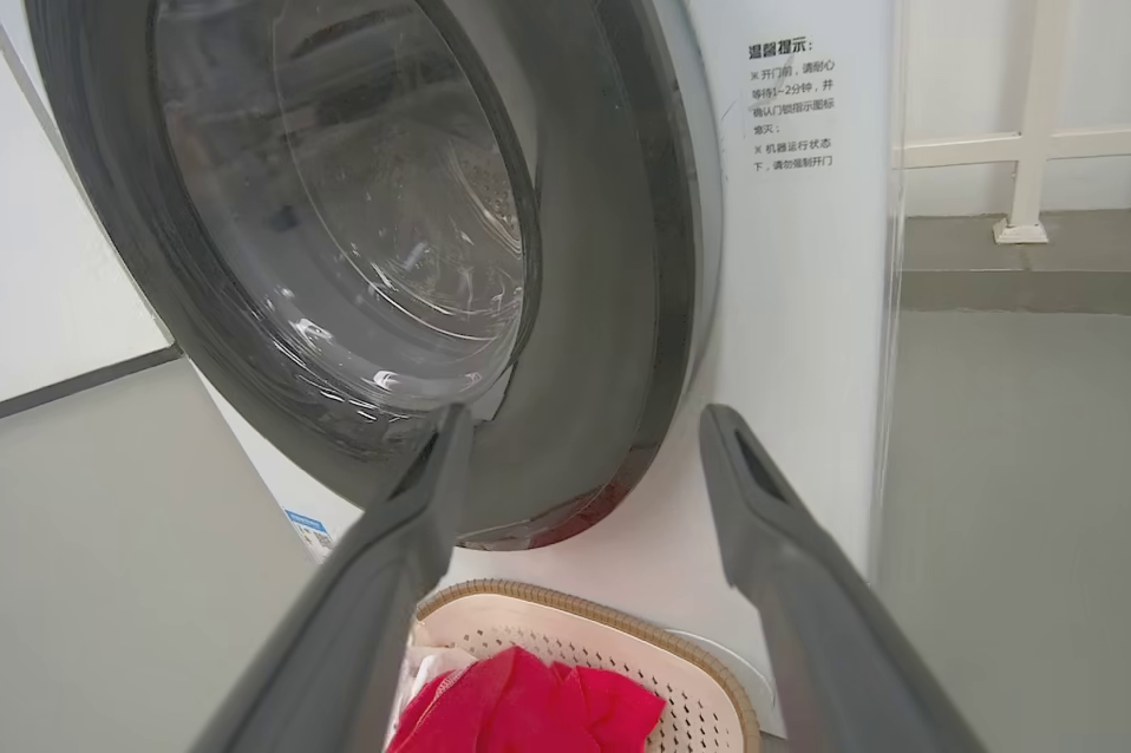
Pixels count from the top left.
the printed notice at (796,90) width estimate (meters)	0.03
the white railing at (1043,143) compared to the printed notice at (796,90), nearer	printed notice
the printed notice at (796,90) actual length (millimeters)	49
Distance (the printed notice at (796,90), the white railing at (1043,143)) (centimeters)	102
